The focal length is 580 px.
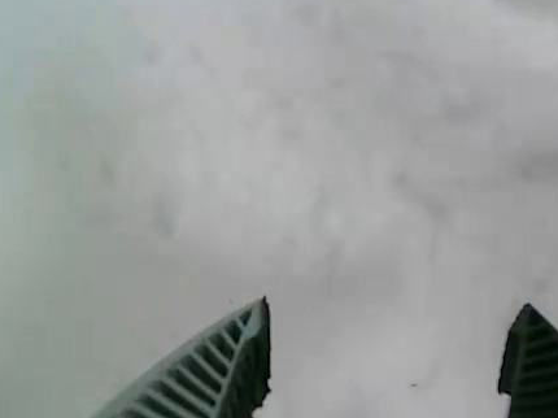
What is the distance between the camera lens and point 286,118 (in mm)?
187

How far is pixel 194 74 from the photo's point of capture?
0.198m

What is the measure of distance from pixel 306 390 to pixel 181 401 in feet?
0.264

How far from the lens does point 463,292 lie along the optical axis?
16.5 cm

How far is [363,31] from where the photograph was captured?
18.6 centimetres

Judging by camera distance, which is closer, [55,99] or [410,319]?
[410,319]

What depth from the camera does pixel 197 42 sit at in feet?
0.655

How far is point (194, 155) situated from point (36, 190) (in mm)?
57

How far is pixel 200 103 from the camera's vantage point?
0.640ft

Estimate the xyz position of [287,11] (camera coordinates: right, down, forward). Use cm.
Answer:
(0.3, -6.5, 19.4)

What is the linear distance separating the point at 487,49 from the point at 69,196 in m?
0.142

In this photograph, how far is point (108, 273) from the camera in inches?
7.55

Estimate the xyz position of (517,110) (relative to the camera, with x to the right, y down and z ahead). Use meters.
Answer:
(0.070, -0.029, 0.170)

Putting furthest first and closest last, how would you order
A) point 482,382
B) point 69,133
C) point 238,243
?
1. point 69,133
2. point 238,243
3. point 482,382

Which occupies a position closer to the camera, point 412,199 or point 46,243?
point 412,199

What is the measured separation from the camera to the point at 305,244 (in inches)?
7.01

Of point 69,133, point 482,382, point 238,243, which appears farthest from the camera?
point 69,133

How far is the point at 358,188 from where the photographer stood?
0.581 feet

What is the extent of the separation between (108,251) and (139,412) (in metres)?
0.107

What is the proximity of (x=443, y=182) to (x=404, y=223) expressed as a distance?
17 millimetres

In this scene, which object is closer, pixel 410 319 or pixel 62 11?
pixel 410 319

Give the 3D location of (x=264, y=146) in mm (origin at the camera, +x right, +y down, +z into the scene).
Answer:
(-5, -20, 187)
